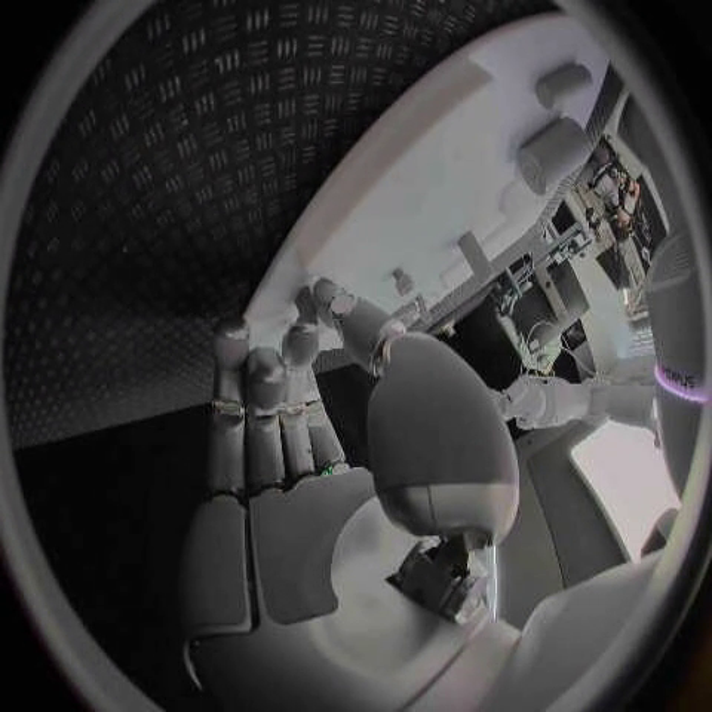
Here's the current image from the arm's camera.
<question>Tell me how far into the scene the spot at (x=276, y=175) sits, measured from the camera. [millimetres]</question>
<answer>64 mm</answer>
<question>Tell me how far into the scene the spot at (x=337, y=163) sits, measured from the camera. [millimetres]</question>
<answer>74 mm</answer>
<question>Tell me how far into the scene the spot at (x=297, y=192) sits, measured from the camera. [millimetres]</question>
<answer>76 mm</answer>
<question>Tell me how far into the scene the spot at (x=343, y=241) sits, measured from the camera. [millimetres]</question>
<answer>86 mm</answer>
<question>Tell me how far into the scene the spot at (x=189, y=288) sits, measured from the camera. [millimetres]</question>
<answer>80 mm</answer>
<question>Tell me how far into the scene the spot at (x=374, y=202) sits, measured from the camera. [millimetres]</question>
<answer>75 mm</answer>
